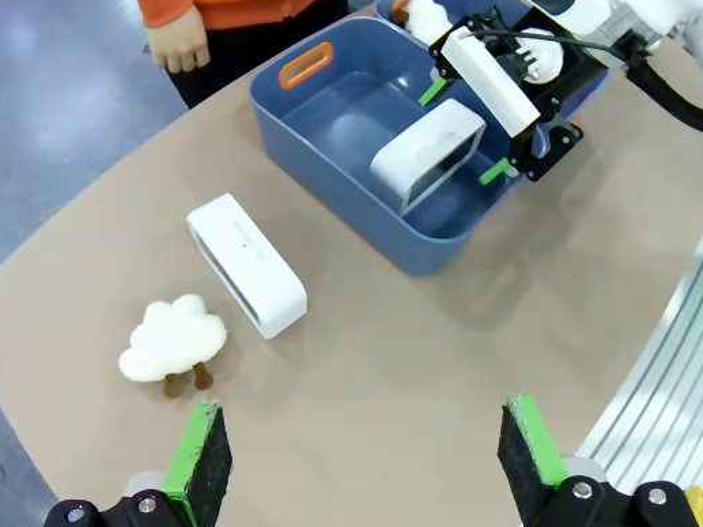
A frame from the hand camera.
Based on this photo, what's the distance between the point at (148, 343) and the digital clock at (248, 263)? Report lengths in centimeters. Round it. 12 cm
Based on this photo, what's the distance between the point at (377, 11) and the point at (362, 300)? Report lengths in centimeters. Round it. 36 cm
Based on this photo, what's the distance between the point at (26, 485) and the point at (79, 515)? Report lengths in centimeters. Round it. 147 cm
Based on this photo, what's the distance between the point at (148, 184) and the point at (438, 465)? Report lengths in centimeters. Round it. 44 cm
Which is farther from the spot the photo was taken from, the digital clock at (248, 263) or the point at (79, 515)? the digital clock at (248, 263)
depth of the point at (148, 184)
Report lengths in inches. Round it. 21 in
